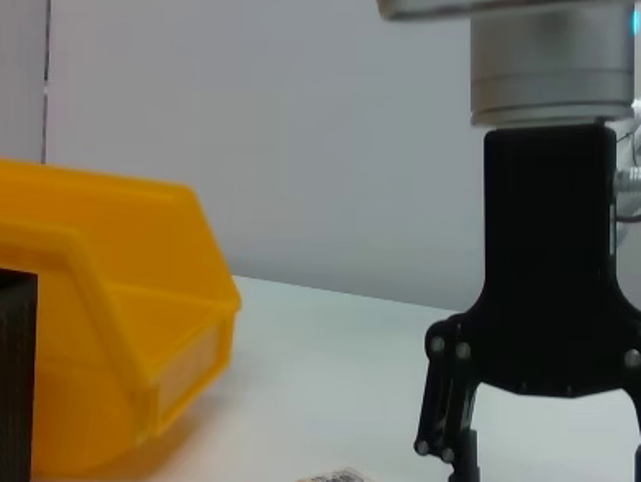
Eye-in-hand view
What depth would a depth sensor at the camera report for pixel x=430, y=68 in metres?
0.829 m
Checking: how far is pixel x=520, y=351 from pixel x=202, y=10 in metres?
0.581 m
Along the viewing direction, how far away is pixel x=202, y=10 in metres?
0.840 m
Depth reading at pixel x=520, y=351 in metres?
0.332 m
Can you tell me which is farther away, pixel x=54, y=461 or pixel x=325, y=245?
pixel x=325, y=245
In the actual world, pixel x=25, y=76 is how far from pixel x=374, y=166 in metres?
0.301 m
